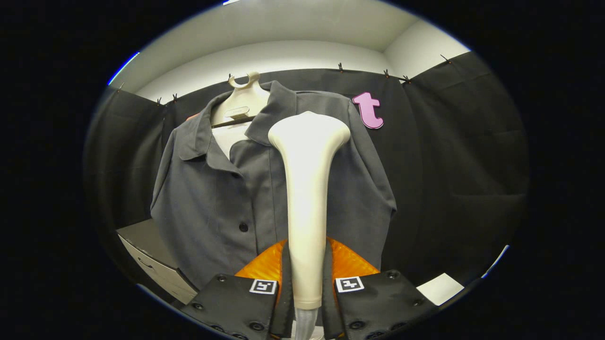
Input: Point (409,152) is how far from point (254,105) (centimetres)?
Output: roughly 101.5cm
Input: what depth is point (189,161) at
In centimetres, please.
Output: I'd say 23.5cm.
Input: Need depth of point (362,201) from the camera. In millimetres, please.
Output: It's about 217mm away.
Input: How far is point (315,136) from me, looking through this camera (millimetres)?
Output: 135mm from the camera.
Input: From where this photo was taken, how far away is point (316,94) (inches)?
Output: Estimated at 10.1in.
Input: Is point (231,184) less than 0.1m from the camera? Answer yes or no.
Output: no
